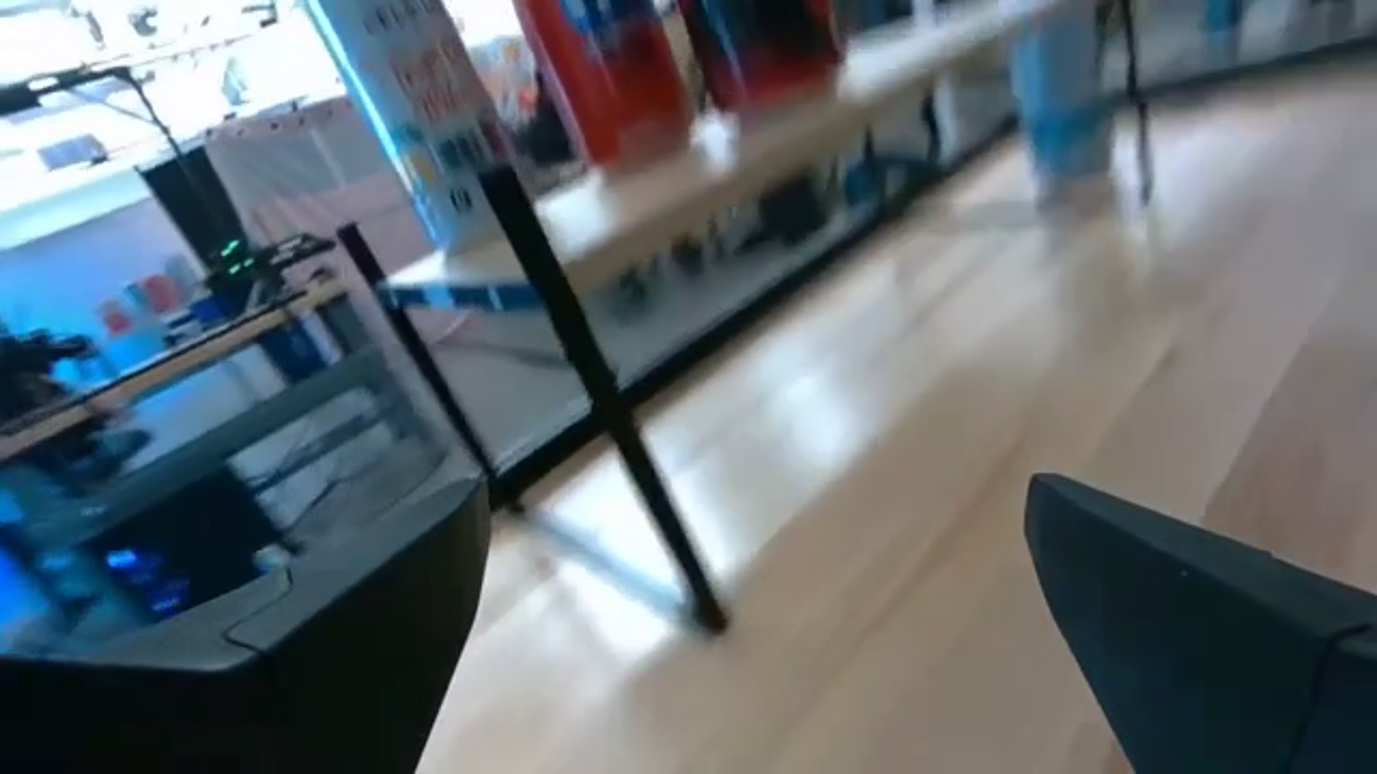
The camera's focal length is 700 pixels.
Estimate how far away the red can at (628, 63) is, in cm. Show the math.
Actual span ~ 6.0 cm
Opposite edges: (554, 90), (670, 48)
Span in pixels = sqrt((670 - 554)**2 + (90 - 48)**2) = 123 px
Depth = focal length * actual span / span in pixels = 700 * 6.0 / 123 = 34.1 cm
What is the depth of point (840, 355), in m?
0.427
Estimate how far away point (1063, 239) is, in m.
0.448
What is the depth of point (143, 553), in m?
2.296
